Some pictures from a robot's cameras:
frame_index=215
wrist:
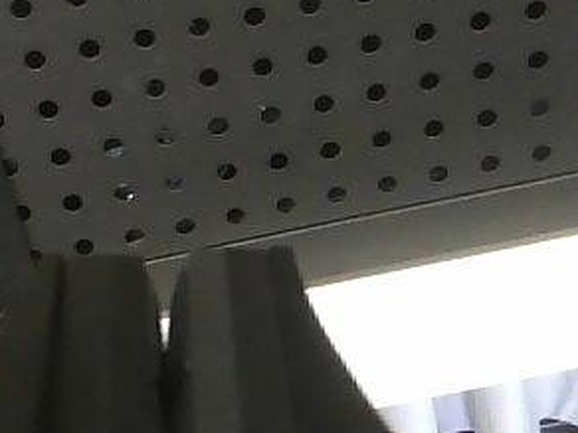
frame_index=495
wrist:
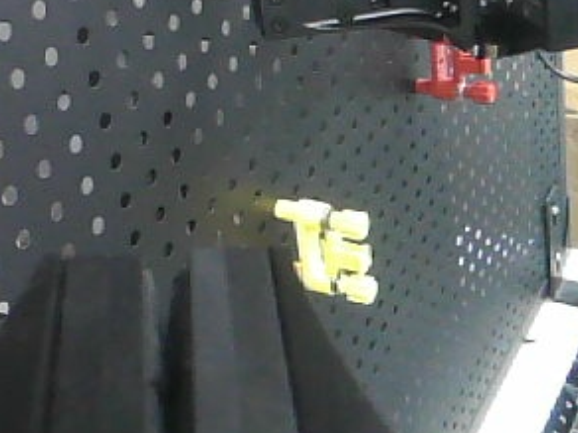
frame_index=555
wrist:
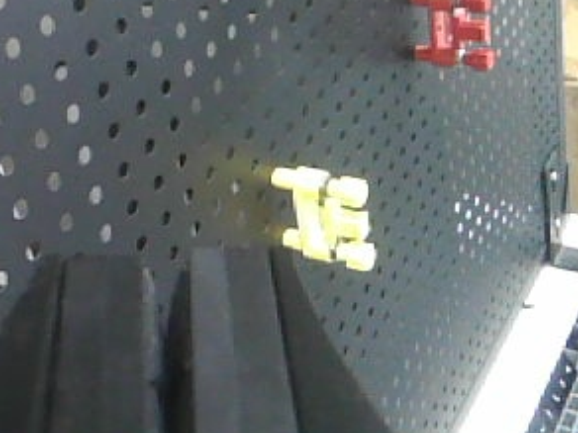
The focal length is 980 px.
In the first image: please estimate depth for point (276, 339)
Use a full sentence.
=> The camera depth at point (276, 339) is 0.09 meters.
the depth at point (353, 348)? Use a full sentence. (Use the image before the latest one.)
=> From the lens, point (353, 348) is about 0.54 meters away.
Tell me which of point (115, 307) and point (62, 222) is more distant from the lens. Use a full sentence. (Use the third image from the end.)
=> Of point (115, 307) and point (62, 222), the one farther from the camera is point (62, 222).
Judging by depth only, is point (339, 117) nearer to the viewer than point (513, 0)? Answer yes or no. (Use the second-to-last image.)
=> no
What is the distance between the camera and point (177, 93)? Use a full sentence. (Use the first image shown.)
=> The camera sees point (177, 93) at a depth of 0.28 meters.
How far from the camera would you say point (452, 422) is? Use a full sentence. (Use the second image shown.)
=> Point (452, 422) has a depth from the camera of 0.70 meters.
